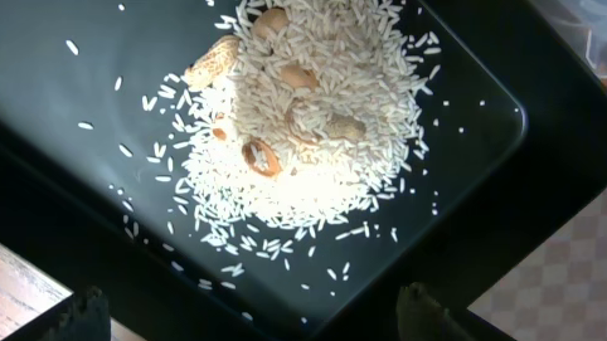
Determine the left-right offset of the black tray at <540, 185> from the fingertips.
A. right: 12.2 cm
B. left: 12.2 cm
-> A
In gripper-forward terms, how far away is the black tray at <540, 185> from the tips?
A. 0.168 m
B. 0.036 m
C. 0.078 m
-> C
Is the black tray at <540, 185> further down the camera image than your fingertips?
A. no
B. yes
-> A
